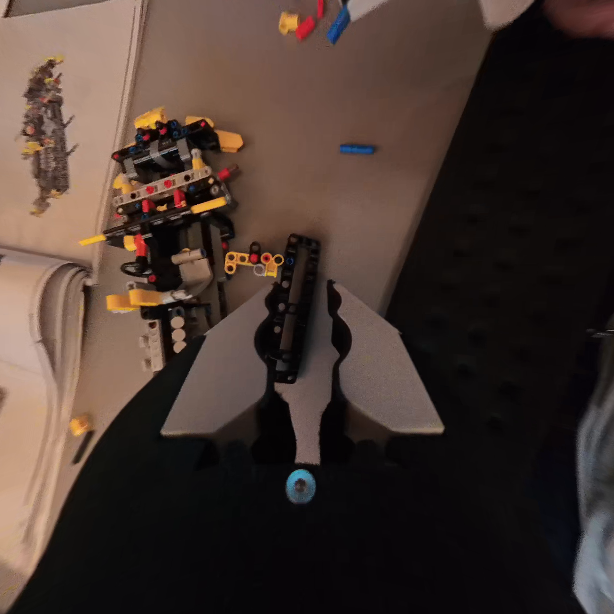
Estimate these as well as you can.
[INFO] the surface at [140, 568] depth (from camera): 0.040m
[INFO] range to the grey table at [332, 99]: 0.194m
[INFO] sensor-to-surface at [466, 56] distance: 0.175m
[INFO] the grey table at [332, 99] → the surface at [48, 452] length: 0.379m
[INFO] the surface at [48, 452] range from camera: 0.228m
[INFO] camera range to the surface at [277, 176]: 0.201m
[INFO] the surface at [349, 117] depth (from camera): 0.191m
